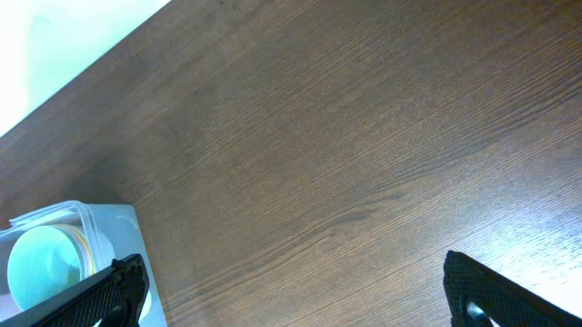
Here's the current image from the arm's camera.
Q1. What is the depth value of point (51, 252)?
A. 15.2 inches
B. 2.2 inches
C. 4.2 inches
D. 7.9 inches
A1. A. 15.2 inches

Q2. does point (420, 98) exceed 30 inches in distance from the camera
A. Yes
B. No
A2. B. No

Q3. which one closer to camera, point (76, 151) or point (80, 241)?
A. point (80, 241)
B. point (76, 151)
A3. A. point (80, 241)

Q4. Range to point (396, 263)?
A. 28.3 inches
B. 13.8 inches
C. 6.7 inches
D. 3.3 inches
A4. B. 13.8 inches

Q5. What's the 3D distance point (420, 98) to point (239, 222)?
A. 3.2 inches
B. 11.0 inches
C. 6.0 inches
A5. B. 11.0 inches

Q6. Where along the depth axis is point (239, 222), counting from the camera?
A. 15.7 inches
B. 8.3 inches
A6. A. 15.7 inches

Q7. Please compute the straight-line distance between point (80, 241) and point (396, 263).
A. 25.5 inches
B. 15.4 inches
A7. B. 15.4 inches

